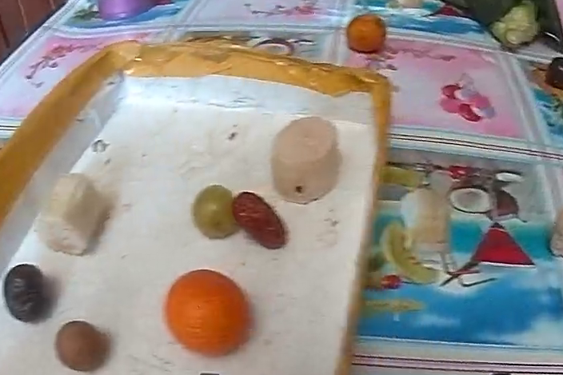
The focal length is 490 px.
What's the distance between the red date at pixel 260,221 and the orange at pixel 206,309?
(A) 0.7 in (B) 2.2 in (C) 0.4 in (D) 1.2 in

B

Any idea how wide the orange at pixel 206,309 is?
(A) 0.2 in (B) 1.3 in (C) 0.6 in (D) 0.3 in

B

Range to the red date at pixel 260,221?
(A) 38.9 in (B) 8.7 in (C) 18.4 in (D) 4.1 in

B

